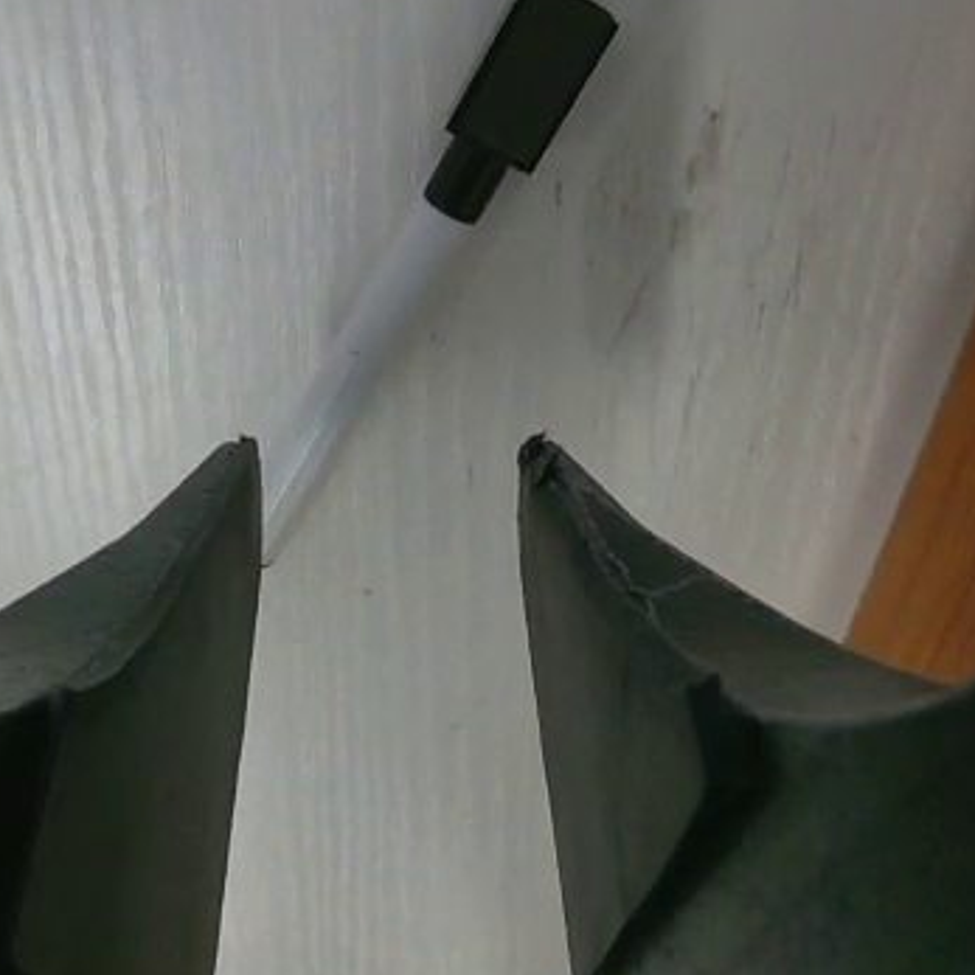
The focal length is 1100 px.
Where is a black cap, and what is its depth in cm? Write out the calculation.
Position in the image: (552, 40)
Edge pixels: (472, 81), (556, 128)
Span in the image = sqrt((556 - 472)^2 + (128 - 81)^2) = 96 px
True span ≈ 1.3 cm
Distance = focal length * true span / span in the image = 1100 * 1.3 / 96 = 14.9 cm
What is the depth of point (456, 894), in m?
0.215
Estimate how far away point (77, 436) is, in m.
0.179
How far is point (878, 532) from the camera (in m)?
0.177
